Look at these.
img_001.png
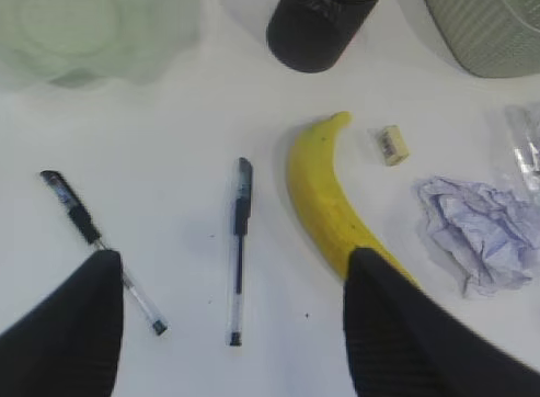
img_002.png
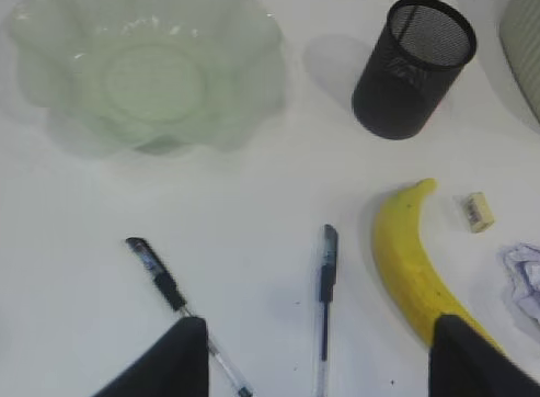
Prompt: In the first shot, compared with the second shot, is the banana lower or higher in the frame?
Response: higher

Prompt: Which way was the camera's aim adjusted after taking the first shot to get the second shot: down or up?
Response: up

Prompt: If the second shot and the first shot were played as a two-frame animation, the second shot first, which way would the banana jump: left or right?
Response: left

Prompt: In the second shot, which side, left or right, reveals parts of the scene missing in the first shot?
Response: left

